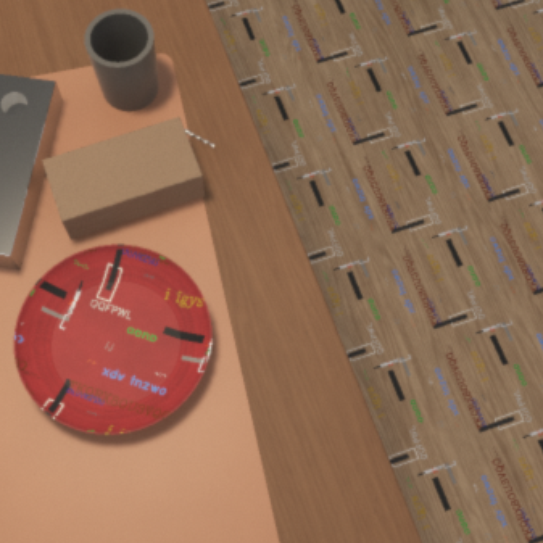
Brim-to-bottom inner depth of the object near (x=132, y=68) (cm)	6.7 cm
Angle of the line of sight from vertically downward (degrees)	21°
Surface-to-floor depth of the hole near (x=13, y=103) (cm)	1.8 cm
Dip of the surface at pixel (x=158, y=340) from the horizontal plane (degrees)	0°
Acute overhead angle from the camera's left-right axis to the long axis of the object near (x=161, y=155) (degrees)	21°
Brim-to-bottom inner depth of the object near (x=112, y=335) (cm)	1.8 cm
